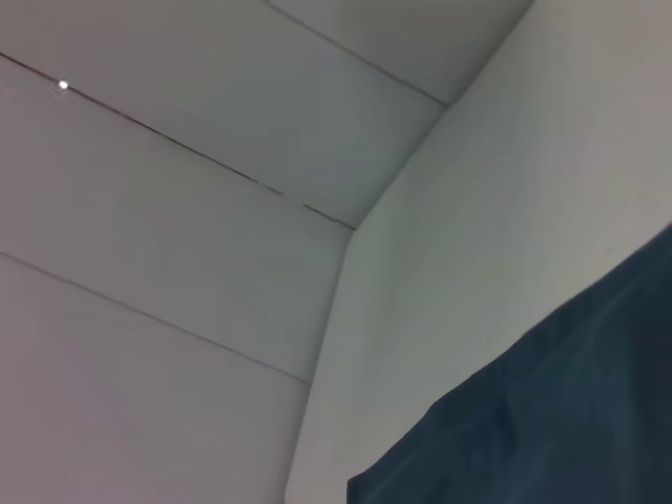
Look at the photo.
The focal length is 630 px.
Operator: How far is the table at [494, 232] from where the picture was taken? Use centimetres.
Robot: 69.8 centimeters.
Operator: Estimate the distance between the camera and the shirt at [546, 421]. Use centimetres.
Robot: 45.8 centimeters.
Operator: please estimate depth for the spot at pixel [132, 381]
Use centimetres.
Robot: 103.1 centimeters.
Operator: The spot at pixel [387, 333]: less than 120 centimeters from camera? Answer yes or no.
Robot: Yes.
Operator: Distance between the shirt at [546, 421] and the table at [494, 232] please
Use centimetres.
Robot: 28.0 centimeters.
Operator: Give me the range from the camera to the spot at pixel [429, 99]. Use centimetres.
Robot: 112.5 centimeters.
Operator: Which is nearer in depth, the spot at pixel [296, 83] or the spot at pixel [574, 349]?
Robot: The spot at pixel [574, 349].
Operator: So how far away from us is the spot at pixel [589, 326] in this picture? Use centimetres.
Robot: 45.9 centimeters.
